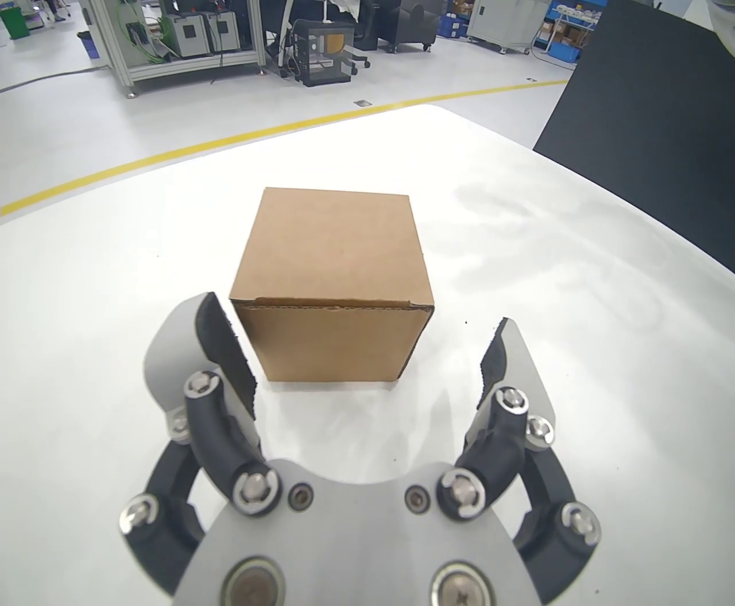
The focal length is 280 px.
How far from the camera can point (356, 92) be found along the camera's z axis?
236.7cm

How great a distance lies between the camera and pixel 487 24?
4183 millimetres

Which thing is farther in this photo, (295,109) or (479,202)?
(295,109)

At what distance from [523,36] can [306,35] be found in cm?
449.4

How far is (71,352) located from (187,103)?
2.642 meters

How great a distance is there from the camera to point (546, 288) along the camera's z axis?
0.784 ft

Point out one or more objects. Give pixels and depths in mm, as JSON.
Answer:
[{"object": "carton", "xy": [329, 292], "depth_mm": 113}]

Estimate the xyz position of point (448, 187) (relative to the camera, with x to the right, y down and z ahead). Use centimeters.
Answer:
(10.6, -14.1, 32.1)

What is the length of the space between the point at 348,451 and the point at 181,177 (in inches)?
12.86

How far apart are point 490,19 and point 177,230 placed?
6.494 meters

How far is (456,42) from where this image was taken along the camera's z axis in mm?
4396

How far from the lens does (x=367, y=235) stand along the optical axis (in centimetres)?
13.3

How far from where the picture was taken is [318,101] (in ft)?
7.094

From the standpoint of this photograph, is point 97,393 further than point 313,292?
Yes

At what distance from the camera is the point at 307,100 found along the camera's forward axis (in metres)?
2.154

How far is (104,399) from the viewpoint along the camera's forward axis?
6.21 inches

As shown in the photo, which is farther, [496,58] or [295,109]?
[496,58]

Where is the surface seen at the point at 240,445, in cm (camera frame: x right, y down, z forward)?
(-3.0, 3.5, 6.8)
